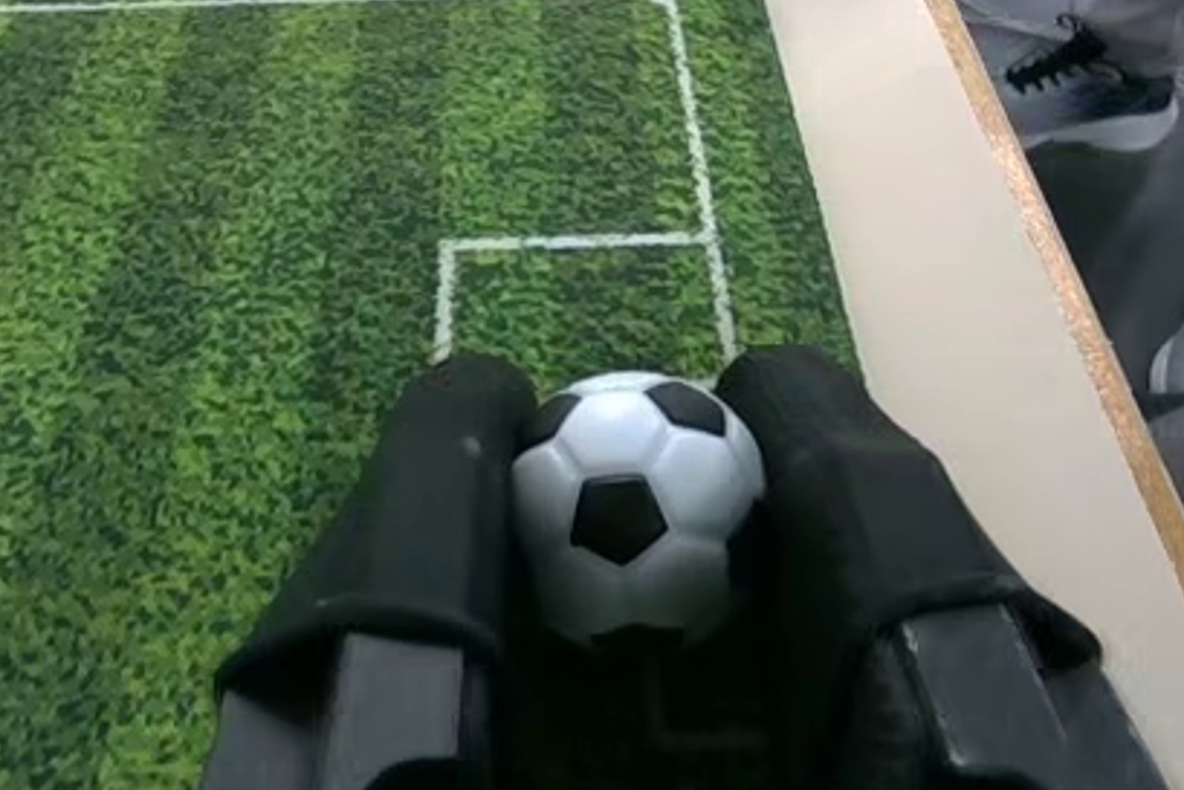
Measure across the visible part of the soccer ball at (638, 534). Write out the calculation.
True size ≈ 1.9 cm
Edge pixels: (638, 374), (638, 632)
Apparent size = 632 - 374 = 258 px
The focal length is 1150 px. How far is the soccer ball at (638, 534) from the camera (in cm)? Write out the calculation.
Distance from the camera = focal length * true size / apparent size = 1150 * 1.9 / 258 = 8.5 cm
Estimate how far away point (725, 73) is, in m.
0.143
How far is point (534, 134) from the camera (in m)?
0.137
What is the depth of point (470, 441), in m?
0.080
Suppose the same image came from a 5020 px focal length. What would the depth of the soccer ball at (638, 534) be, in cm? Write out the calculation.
Distance from the camera = focal length * true size / apparent size = 5020 * 1.9 / 258 = 37.0 cm
